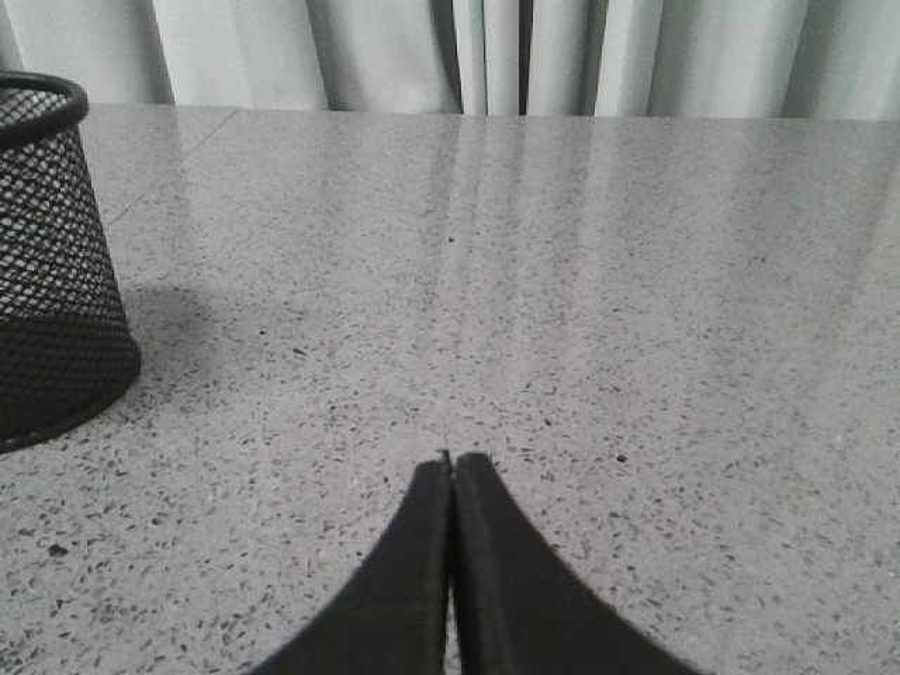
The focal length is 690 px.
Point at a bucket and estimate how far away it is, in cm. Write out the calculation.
Pixel: (49, 267)
Edge pixels: (70, 82), (70, 429)
Span in pixels = 429 - 82 = 347 px
Real span ≈ 11.2 cm
Distance from the camera = focal length · real span / span in pixels = 690 · 11.2 / 347 = 22.3 cm
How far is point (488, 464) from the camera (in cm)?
10.9
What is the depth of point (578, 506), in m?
0.202
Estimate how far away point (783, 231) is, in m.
0.378
